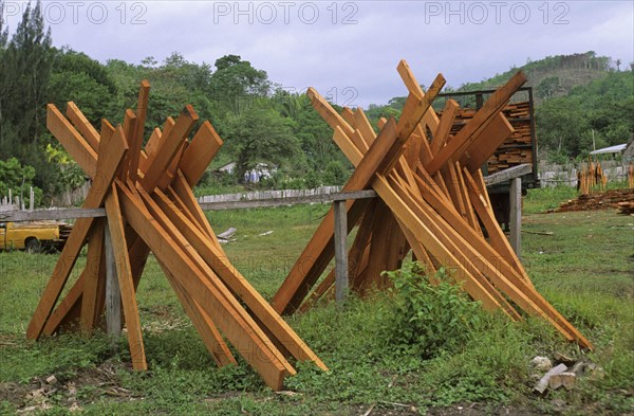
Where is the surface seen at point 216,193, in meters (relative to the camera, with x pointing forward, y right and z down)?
(32.94, -4.74, -0.70)

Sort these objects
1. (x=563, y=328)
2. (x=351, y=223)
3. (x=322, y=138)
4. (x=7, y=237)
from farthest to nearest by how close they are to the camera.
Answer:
(x=322, y=138), (x=7, y=237), (x=351, y=223), (x=563, y=328)

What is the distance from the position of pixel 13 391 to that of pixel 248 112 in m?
38.2

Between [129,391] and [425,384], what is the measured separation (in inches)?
84.1

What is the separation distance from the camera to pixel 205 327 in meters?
5.55

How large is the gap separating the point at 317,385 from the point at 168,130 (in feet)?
8.35

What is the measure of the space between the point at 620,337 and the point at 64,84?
37518 millimetres

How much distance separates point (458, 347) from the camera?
5371 millimetres

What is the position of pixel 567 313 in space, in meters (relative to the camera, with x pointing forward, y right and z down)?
(6.18, 2.21, 0.93)

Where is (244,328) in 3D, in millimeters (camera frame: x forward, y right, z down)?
(5207, -538, 895)

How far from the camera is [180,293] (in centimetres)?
579

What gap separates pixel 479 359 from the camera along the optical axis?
4.95m

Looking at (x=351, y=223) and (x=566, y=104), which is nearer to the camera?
(x=351, y=223)

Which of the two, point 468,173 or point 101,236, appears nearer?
point 101,236

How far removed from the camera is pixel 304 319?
21.9 feet

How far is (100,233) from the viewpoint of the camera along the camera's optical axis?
6.09 m

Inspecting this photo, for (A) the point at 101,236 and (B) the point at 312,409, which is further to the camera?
(A) the point at 101,236

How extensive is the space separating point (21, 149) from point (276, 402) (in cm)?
3009

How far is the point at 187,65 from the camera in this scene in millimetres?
55688

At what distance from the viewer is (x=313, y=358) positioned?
5250 mm

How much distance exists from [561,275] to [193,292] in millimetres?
6083

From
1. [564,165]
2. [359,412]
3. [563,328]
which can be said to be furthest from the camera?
[564,165]

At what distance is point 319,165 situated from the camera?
46.2 m
